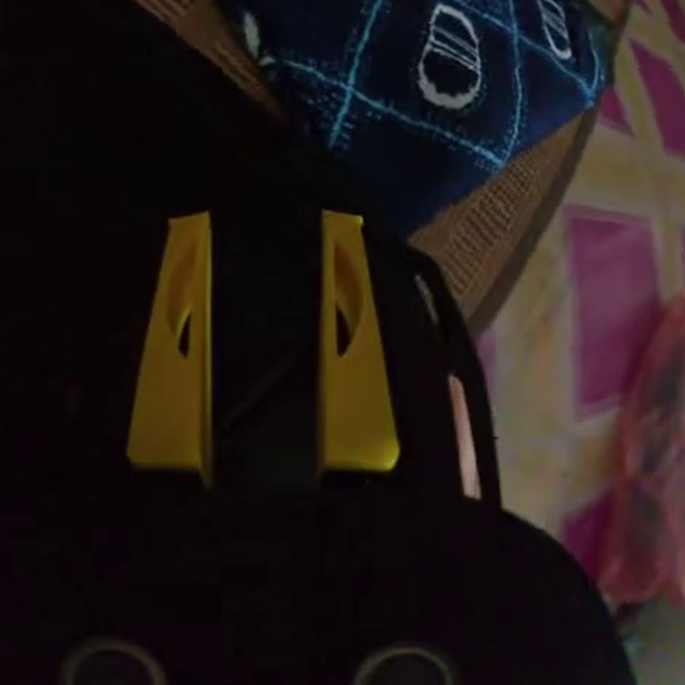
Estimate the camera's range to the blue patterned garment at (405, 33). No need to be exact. 230 millimeters
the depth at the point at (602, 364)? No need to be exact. 399 millimeters
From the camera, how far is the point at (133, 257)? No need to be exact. 199 millimeters
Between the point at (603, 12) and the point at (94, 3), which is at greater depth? The point at (603, 12)
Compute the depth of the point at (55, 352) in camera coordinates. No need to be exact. 188 millimeters
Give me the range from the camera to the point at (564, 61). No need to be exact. 302 millimeters
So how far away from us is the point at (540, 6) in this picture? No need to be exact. 296 millimeters
